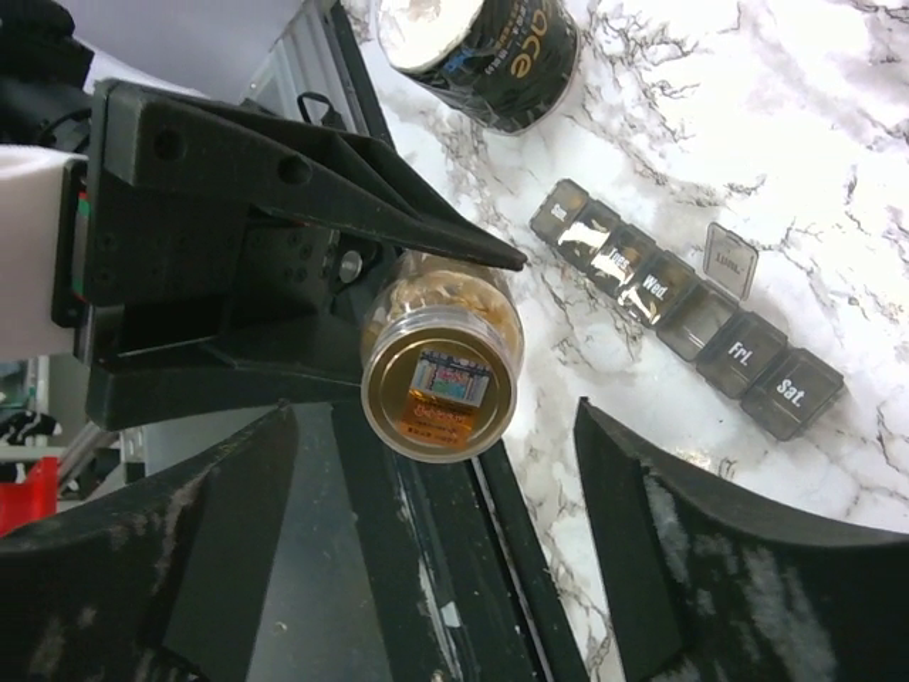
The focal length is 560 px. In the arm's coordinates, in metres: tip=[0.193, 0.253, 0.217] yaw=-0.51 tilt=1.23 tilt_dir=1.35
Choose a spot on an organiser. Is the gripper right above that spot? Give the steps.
Organiser: pixel (743, 355)
Going straight down, the gripper lands at: (435, 417)
Gap right in the image ≈ 0.040 m
Gap up in the image ≈ 0.042 m
Image right, in the arm's axes = (cos(yaw), sin(yaw)) = (cos(-0.51), sin(-0.51)) = (0.873, -0.488)
Image up, in the arm's axes = (-sin(yaw), cos(yaw)) = (0.488, 0.873)
Move = gap right × image right + gap up × image up = 0.040 × (0.873, -0.488) + 0.042 × (0.488, 0.873) = (0.055, 0.017) m
New position = tip + move = (0.193, 0.253) + (0.055, 0.017) = (0.248, 0.270) m
Length of the move = √(0.055² + 0.017²) = 0.058 m
Lined up (within 0.02 m)? 0.058 ≥ 0.02, so no
